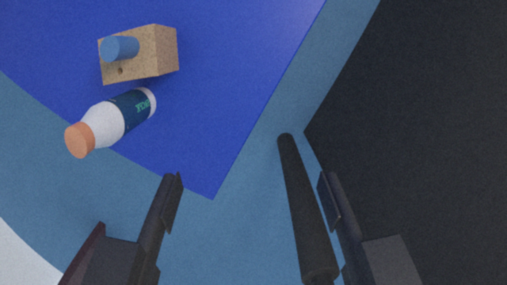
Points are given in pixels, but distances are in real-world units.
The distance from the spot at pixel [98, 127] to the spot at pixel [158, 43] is 3.8 inches.
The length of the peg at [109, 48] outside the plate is 1.4 inches.
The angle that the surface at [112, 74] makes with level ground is 0°.
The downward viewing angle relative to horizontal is 66°.
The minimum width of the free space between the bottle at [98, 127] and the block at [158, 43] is 0.6 inches.
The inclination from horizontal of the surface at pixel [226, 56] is 0°.
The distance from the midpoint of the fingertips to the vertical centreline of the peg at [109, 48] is 5.7 inches.
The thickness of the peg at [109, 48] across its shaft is 0.9 inches.
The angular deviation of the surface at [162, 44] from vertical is 0°.
